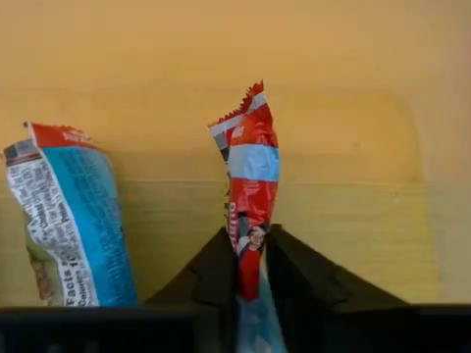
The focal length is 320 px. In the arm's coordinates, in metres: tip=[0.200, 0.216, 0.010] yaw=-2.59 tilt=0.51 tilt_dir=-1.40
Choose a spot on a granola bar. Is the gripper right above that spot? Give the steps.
Granola bar: at (251, 176)
Where the gripper would land: (247, 234)
Gap right in the picture ≈ -0.005 m
Gap up in the picture ≈ 0.017 m
Picture right, in the arm's axes = (cos(yaw), sin(yaw)) = (cos(-2.59), sin(-2.59)) = (-0.852, -0.524)
Picture up, in the arm's axes = (-sin(yaw), cos(yaw)) = (0.524, -0.852)
Move = gap right × picture right + gap up × picture up = -0.005 × (-0.852, -0.524) + 0.017 × (0.524, -0.852) = (0.013, -0.012) m
Target = tip + move = (0.200, 0.216) + (0.013, -0.012) = (0.213, 0.204) m
Length of the move = √(0.013² + (-0.012)²) = 0.018 m
Lined up (within 0.02 m)? 0.018 < 0.02, so yes
